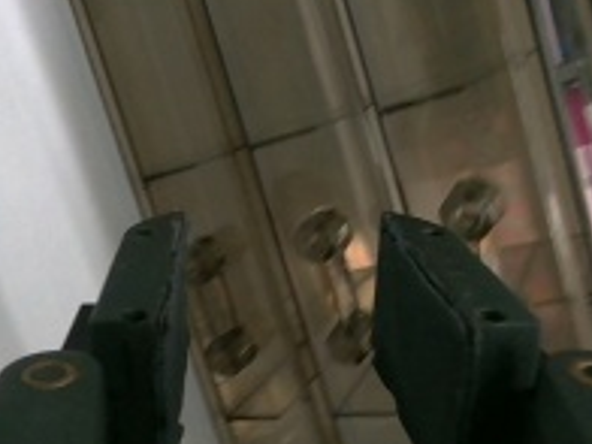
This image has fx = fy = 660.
The range from the camera to pixel (285, 424) is 176 millimeters.
The real-world distance between pixel (203, 394) and pixel (285, 424) is approximately 25 millimeters.
The distance from the camera to pixel (354, 351) is 152 millimeters.
